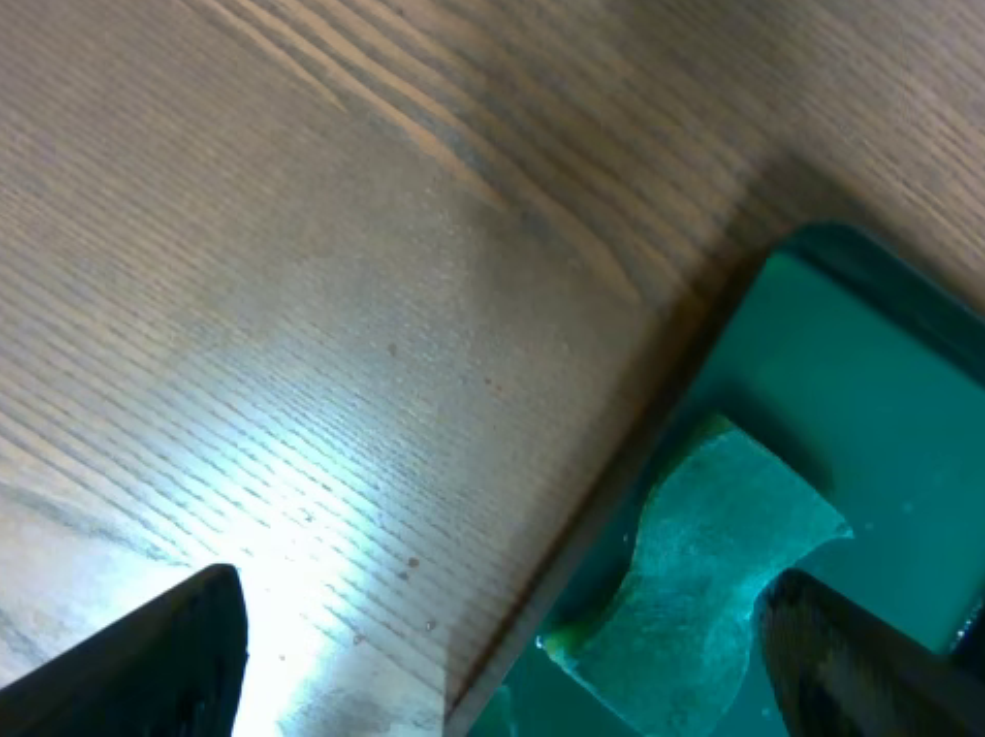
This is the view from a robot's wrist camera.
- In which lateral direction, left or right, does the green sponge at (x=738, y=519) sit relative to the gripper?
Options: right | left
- right
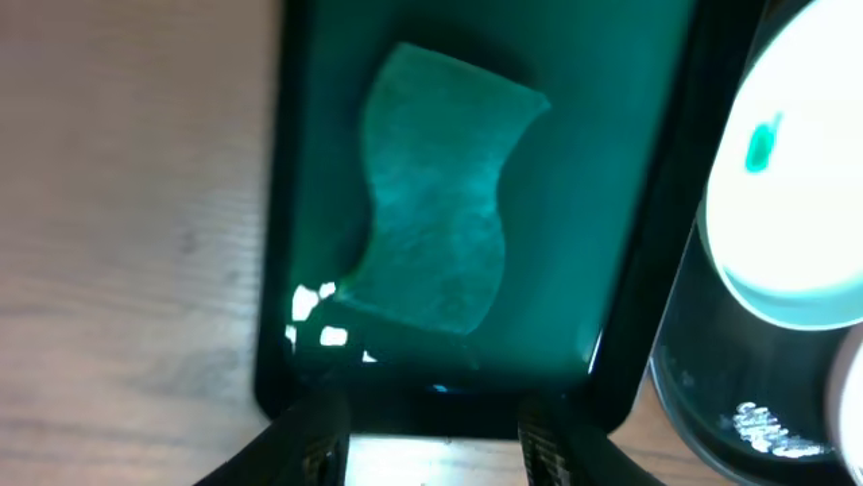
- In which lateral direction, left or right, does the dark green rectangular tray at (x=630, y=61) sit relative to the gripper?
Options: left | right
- right
